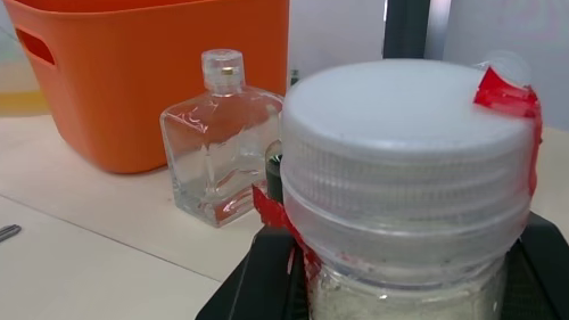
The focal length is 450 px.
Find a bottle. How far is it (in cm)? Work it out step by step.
Location: (219, 133)
Edges: (183, 209), (245, 84)
Size in pixels = sqrt((245 - 183)**2 + (209 - 84)**2) = 140 px
Physical size ~ 10.9 cm
Depth = focal length * physical size / size in pixels = 450 * 10.9 / 140 = 35.0 cm
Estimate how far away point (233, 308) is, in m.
0.061
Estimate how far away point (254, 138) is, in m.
0.367
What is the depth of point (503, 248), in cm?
6.6
